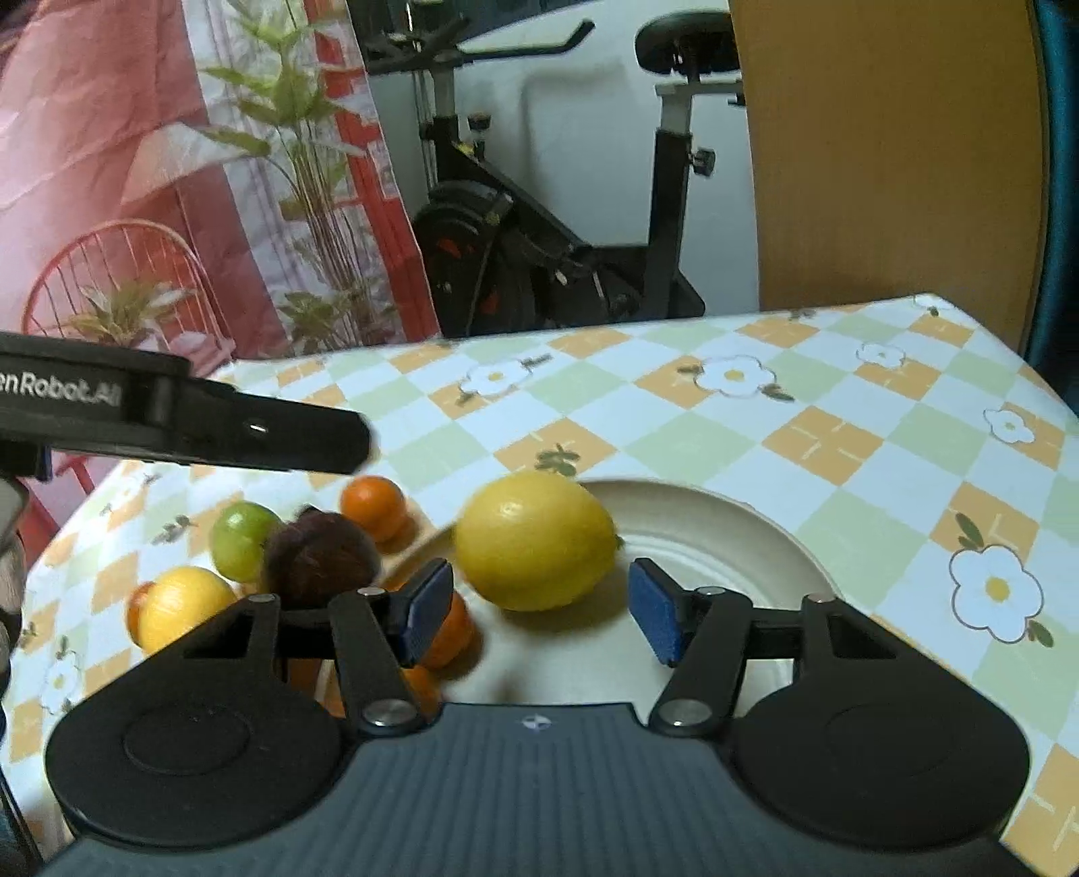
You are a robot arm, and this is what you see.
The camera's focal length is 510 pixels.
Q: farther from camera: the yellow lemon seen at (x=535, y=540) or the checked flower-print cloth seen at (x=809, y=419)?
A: the checked flower-print cloth
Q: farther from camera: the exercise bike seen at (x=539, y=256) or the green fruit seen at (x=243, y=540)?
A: the exercise bike
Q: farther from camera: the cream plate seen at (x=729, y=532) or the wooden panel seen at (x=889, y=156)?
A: the wooden panel
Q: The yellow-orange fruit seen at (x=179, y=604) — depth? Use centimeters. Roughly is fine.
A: roughly 18 centimeters
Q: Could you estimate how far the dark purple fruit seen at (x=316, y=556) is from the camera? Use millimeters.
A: roughly 193 millimeters
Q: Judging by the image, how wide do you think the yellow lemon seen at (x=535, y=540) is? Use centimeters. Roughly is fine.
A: roughly 6 centimeters
